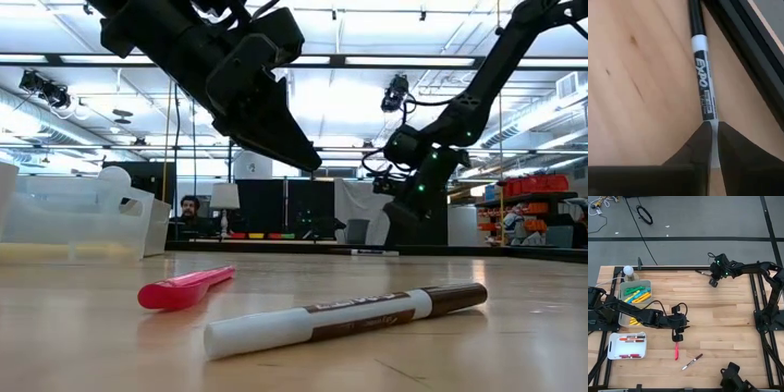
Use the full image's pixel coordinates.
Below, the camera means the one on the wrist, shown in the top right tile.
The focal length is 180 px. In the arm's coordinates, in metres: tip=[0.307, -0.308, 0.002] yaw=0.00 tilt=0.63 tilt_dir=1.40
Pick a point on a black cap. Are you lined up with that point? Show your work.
Black cap: pixel (697, 19)
Going straight down, the gripper lands at: (711, 131)
Gap right in the image: about -0.011 m
Gap up in the image: about 0.082 m
Image right, in the arm's axes = (cos(yaw), sin(yaw)) = (cos(0.00), sin(0.00)) = (1.000, 0.000)
Image up, in the arm's axes = (-sin(yaw), cos(yaw)) = (0.000, 1.000)
Move = gap right * image right + gap up * image up = -0.011 * (1.000, 0.000) + 0.082 * (0.000, 1.000) = (-0.011, 0.082) m
Target = tip + move = (0.307, -0.308) + (-0.011, 0.082) = (0.296, -0.226) m
Length of the move = sqrt((-0.011)^2 + 0.082^2) = 0.083 m
Lined up (within 0.02 m)? 0.083 >= 0.02, so no
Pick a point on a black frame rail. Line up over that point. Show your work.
Black frame rail: pixel (771, 86)
Going straight down, the gripper lands at: (711, 131)
Gap right in the image: about 0.040 m
Gap up in the image: about 0.029 m
Image right, in the arm's axes = (cos(yaw), sin(yaw)) = (cos(0.00), sin(0.00)) = (1.000, 0.000)
Image up, in the arm's axes = (-sin(yaw), cos(yaw)) = (0.000, 1.000)
Move = gap right * image right + gap up * image up = 0.040 * (1.000, 0.000) + 0.029 * (0.000, 1.000) = (0.040, 0.029) m
Target = tip + move = (0.307, -0.308) + (0.040, 0.029) = (0.347, -0.279) m
Length of the move = sqrt(0.040^2 + 0.029^2) = 0.049 m
Already lined up (within 0.02 m)? 0.049 >= 0.02, so no
